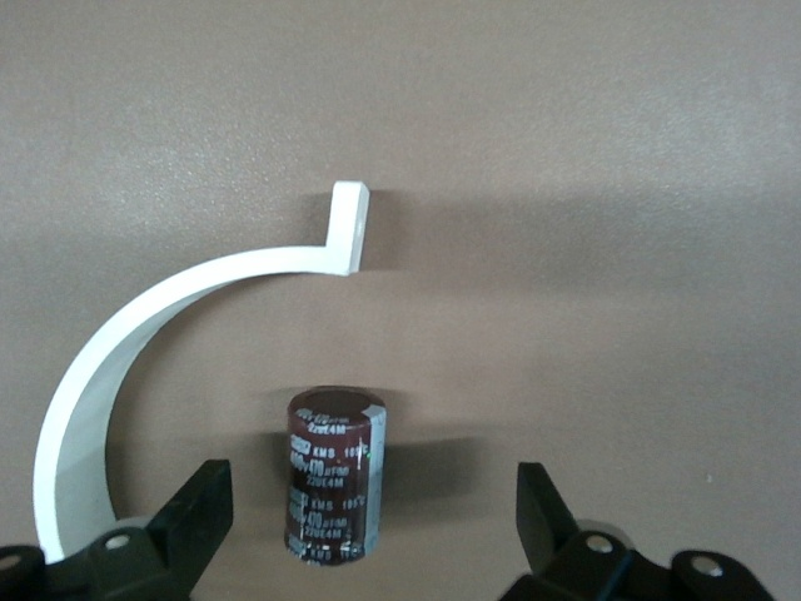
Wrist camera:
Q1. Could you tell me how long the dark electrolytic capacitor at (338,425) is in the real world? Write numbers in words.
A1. five centimetres

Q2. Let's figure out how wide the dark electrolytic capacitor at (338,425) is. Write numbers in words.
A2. three centimetres

